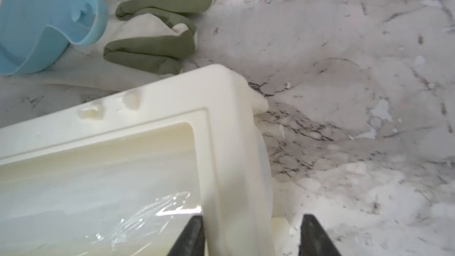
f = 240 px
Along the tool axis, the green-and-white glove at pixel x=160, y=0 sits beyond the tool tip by 0.145m.
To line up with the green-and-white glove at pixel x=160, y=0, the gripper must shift left.
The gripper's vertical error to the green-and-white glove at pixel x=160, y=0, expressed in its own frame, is 0.062m up.
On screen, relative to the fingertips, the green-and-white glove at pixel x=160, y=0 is higher.
